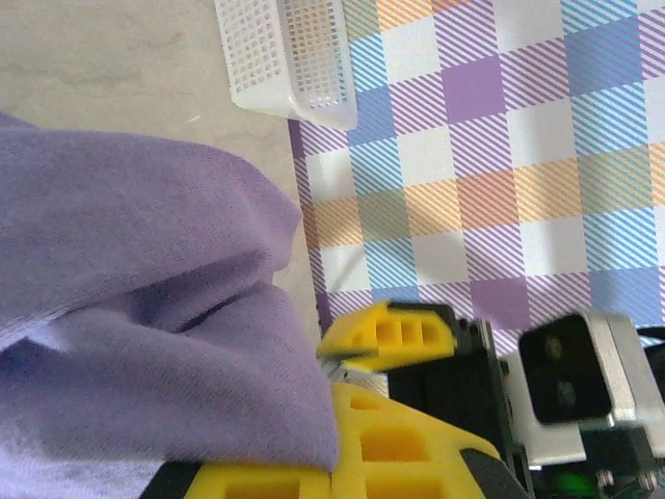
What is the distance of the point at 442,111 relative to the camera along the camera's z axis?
665 millimetres

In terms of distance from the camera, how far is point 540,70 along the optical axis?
1.973 ft

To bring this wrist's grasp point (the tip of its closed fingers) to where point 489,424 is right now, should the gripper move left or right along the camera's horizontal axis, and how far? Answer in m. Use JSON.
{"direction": "right", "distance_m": 0.075}

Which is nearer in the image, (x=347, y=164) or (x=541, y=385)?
(x=541, y=385)

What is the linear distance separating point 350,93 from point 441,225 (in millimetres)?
271

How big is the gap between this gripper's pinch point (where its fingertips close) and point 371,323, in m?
0.094

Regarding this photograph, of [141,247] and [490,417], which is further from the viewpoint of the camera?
[490,417]

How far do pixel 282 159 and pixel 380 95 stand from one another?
0.685 ft

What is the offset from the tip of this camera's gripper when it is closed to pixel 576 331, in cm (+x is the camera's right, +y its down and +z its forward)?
(9.8, -0.4, 6.7)

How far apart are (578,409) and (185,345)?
0.156 metres

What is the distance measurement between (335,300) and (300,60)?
1.434 feet

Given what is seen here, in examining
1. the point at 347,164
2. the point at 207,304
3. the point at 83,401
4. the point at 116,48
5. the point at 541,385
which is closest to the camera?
the point at 83,401

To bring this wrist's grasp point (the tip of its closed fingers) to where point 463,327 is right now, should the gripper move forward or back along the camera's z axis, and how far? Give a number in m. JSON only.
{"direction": "forward", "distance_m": 0.117}

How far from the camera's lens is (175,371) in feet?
0.212

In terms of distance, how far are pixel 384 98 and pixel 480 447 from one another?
0.701 m

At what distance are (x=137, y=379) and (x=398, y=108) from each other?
69.5cm

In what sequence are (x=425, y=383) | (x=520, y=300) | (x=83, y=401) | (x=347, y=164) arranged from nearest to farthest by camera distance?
(x=83, y=401) → (x=425, y=383) → (x=520, y=300) → (x=347, y=164)

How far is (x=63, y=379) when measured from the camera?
6.6 centimetres

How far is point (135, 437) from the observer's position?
0.062 meters

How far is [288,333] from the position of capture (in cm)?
8.2

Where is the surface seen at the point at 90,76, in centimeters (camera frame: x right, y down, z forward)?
(-20.6, -15.2, 35.2)

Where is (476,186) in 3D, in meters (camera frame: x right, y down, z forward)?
(0.244, -0.105, 0.662)

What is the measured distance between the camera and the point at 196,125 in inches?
18.68

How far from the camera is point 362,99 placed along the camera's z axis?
0.711 meters

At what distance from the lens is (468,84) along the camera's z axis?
64.4 centimetres

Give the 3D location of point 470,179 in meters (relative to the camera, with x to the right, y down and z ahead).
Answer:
(0.234, -0.117, 0.665)

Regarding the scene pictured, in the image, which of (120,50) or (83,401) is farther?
(120,50)
